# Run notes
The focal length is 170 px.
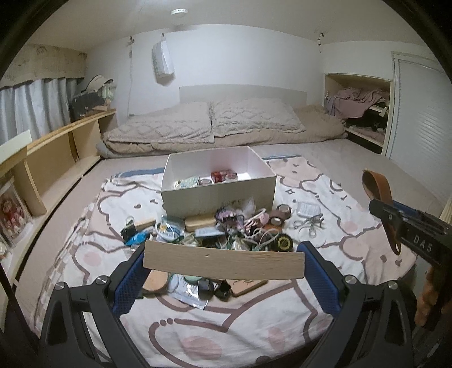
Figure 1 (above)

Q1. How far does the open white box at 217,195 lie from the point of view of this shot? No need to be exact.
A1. The open white box at 217,195 lies at roughly 43 cm from the camera.

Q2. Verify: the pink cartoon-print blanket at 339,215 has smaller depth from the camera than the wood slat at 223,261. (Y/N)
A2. N

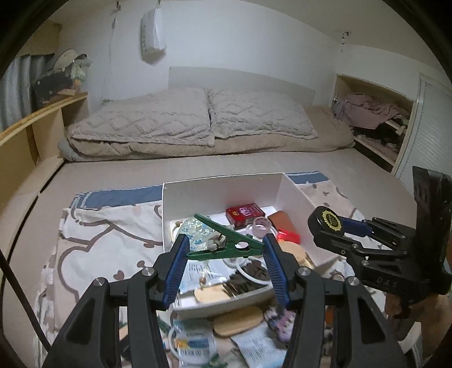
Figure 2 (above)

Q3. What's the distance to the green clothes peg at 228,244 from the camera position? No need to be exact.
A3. The camera depth at the green clothes peg at 228,244 is 11 cm.

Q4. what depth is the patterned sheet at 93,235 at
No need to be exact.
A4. From the viewpoint of this photo, the patterned sheet at 93,235 is 33 cm away.

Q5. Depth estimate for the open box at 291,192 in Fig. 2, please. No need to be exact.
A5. The camera sees the open box at 291,192 in Fig. 2 at a depth of 41 cm.

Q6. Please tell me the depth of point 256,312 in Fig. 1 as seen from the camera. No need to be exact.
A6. Seen from the camera, point 256,312 in Fig. 1 lies at a depth of 24 cm.

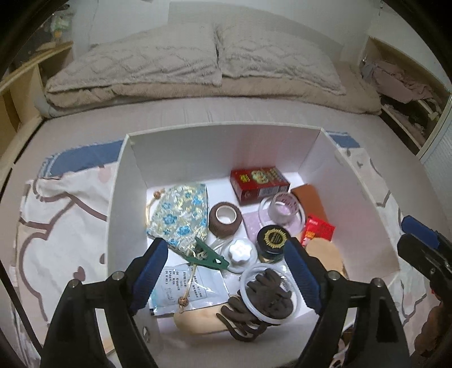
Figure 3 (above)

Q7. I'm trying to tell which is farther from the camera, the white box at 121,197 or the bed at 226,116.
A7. Of the white box at 121,197 and the bed at 226,116, the one farther from the camera is the bed.

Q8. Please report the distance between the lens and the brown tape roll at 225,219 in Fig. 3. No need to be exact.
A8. The distance from the camera to the brown tape roll at 225,219 in Fig. 3 is 24 cm.

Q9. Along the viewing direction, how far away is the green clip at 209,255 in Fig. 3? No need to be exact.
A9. Seen from the camera, the green clip at 209,255 in Fig. 3 lies at a depth of 20 cm.

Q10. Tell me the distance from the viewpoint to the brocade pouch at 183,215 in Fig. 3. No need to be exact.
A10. Seen from the camera, the brocade pouch at 183,215 in Fig. 3 lies at a depth of 24 cm.

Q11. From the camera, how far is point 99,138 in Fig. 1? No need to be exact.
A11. The estimated depth of point 99,138 in Fig. 1 from the camera is 90 cm.

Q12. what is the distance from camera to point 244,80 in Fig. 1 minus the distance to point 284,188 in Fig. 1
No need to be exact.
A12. From the viewpoint, point 244,80 in Fig. 1 is farther than point 284,188 in Fig. 1 by approximately 61 cm.

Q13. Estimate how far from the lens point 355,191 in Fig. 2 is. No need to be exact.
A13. Relative to the camera, point 355,191 in Fig. 2 sits at a depth of 62 cm.

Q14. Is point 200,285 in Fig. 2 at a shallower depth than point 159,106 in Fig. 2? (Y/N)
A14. Y

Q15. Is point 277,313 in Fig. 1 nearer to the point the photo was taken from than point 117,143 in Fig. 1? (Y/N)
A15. Y

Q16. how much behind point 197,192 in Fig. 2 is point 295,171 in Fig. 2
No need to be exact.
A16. Point 295,171 in Fig. 2 sits deeper in the scene than point 197,192 in Fig. 2, by 33 cm.

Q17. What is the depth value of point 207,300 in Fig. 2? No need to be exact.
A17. From the lens, point 207,300 in Fig. 2 is about 26 cm away.

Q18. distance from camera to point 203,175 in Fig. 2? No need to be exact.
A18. Point 203,175 in Fig. 2 sits 63 cm from the camera.

